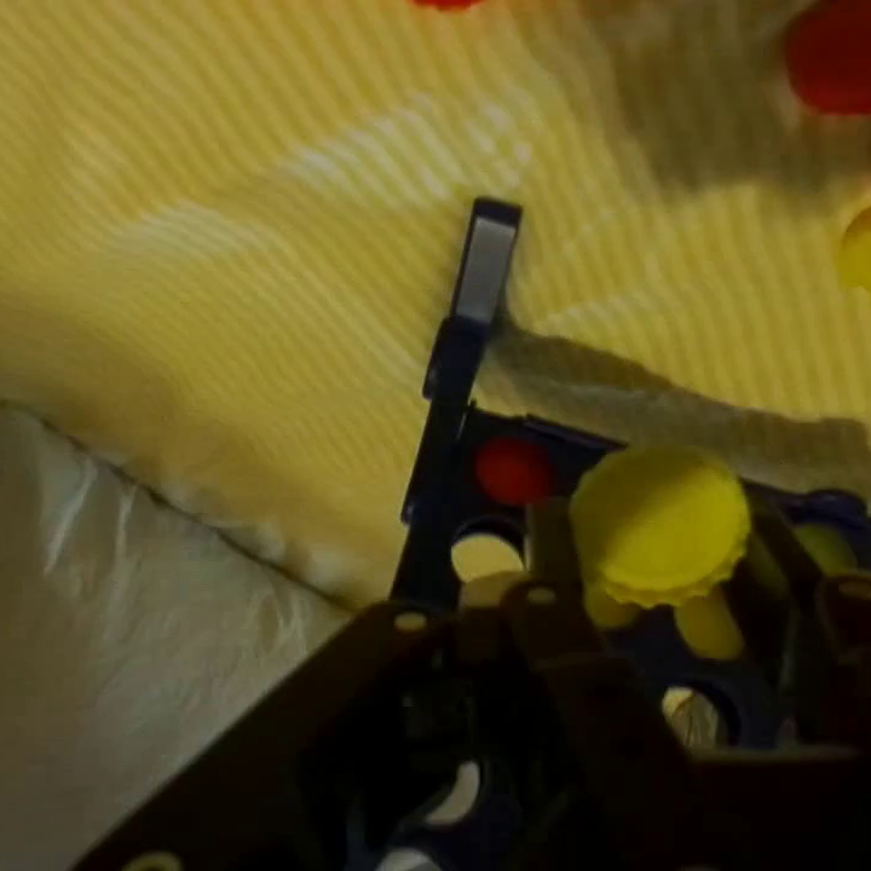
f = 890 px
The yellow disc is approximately 3.0 cm in width.
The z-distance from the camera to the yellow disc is 14.7 cm.
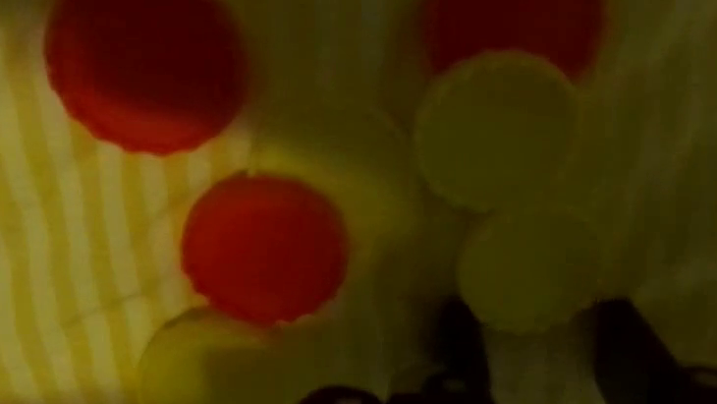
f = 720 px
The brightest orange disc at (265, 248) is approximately 3.0 cm in width.
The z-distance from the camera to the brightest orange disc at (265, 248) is 13.3 cm.
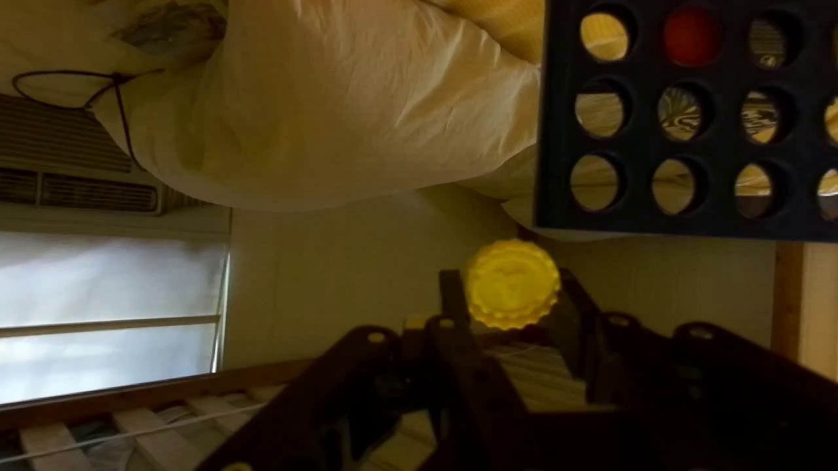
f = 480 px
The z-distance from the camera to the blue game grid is 20.4 cm.
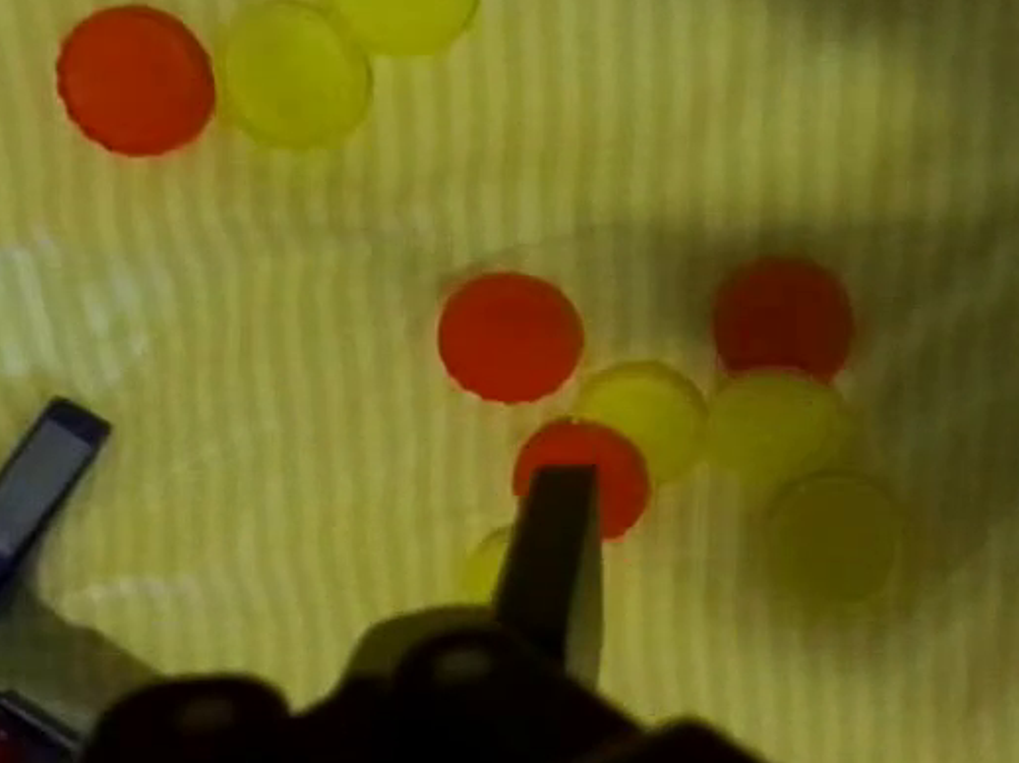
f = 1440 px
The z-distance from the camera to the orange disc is 30.9 cm.
